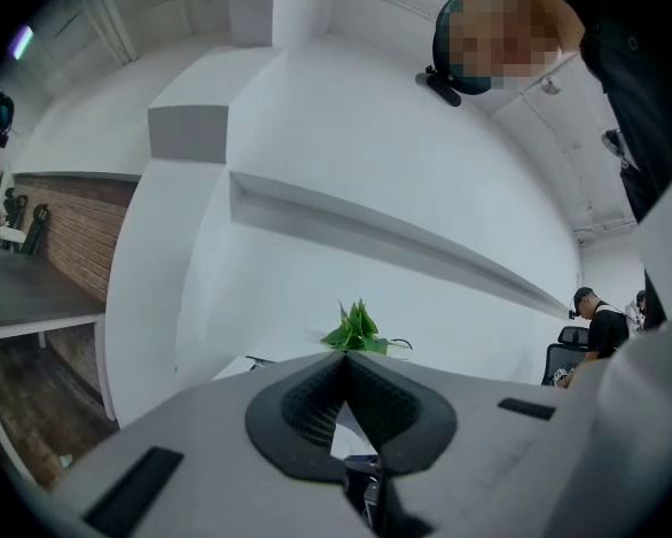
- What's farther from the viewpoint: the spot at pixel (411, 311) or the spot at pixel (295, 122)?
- the spot at pixel (411, 311)
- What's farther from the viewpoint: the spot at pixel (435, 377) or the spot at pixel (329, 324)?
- the spot at pixel (329, 324)
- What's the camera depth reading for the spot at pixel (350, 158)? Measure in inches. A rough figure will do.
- ~25 in
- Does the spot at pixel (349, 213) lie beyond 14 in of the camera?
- yes
